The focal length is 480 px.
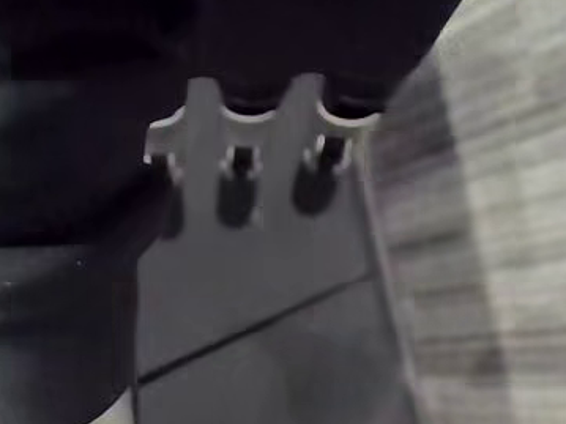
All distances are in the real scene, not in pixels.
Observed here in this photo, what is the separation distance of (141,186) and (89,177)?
0.01 metres

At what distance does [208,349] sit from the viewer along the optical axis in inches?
13.64

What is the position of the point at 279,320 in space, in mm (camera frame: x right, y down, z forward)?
(-2, 95, 417)

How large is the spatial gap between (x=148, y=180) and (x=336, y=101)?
101mm

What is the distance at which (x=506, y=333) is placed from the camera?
2.269 ft

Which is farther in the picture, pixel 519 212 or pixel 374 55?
pixel 519 212

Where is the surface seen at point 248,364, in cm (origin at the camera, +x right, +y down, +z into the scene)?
(-2.7, 12.2, 37.2)

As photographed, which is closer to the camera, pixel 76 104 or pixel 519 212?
pixel 76 104

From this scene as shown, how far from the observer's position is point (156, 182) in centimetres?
7.1

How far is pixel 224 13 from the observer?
7.6 centimetres

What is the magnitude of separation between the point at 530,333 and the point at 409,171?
267 millimetres

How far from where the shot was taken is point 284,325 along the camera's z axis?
1.380ft

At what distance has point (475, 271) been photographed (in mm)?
705

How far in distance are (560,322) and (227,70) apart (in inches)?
26.95

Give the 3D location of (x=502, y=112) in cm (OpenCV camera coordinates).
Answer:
(26.2, -11.7, 66.5)

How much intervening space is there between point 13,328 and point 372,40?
0.08 meters

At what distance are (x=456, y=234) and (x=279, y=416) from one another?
429mm

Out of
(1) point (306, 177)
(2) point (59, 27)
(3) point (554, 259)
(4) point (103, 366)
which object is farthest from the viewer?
(3) point (554, 259)

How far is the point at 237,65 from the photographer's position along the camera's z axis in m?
0.09

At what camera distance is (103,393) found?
0.07 meters

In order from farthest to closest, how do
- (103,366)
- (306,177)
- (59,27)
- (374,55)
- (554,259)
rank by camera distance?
(554,259) → (306,177) → (374,55) → (103,366) → (59,27)

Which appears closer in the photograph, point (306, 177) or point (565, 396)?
point (306, 177)

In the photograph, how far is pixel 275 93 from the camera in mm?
154
